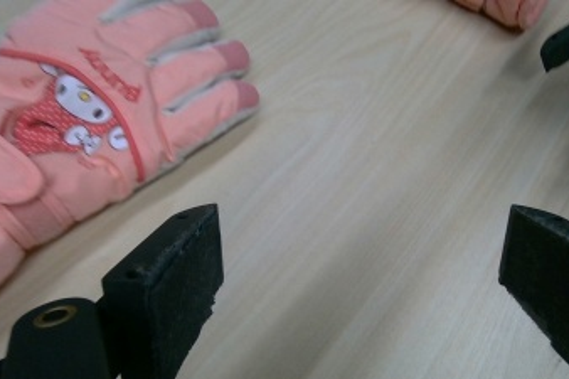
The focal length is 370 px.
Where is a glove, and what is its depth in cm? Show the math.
Location: (64, 118)
Edge pixels: (6, 32), (124, 200)
Apparent size = sqrt((124 - 6)**2 + (200 - 32)**2) = 205 px
True size ~ 9.4 cm
Depth = focal length * true size / apparent size = 370 * 9.4 / 205 = 17.0 cm
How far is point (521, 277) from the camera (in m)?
0.09
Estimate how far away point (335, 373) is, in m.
0.16
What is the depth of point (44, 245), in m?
0.17
